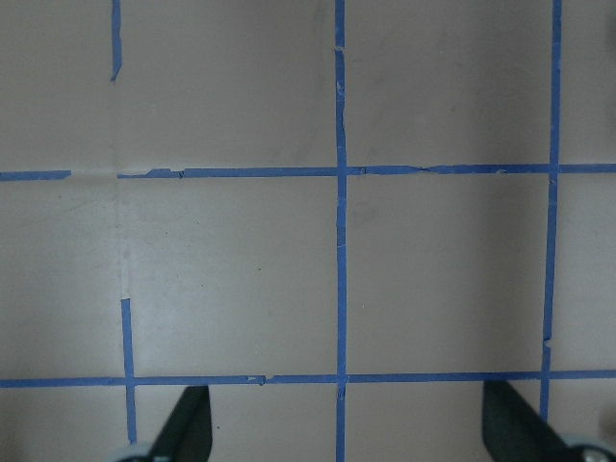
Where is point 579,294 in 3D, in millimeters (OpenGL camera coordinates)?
(311, -73, -514)

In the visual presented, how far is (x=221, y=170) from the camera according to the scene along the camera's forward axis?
500 millimetres

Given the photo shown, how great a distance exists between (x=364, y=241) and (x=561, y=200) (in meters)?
0.227

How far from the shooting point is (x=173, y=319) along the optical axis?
0.515 metres

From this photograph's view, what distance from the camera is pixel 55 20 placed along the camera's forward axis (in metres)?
0.485

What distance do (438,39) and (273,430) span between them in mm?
482

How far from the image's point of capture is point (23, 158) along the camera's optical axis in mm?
498

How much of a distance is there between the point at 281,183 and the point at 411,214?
15.0 centimetres

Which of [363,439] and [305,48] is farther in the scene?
[363,439]

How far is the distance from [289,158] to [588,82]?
342mm

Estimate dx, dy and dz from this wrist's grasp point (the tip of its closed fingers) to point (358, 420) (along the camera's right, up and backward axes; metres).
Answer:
(0.045, -0.165, -0.366)

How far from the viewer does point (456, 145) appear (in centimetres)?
49.9

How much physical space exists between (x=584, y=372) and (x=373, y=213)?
31.3 centimetres

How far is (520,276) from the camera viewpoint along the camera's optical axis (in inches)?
20.17

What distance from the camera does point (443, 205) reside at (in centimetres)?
50.5

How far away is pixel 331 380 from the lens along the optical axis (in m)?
0.522

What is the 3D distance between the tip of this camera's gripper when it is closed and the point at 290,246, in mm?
352

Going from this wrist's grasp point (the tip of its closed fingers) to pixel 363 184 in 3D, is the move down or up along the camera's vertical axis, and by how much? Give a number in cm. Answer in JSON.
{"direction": "up", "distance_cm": 11.0}

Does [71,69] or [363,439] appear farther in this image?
[363,439]

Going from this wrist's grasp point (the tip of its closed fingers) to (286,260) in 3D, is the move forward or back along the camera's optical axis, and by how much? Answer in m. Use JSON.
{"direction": "forward", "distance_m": 0.350}

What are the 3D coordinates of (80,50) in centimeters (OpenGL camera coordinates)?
(-25.1, 19.8, -48.8)

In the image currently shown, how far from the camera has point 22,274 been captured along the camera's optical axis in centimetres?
50.9

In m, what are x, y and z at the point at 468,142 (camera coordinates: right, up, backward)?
(0.176, 0.098, -0.499)

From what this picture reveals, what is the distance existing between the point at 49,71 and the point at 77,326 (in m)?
0.287
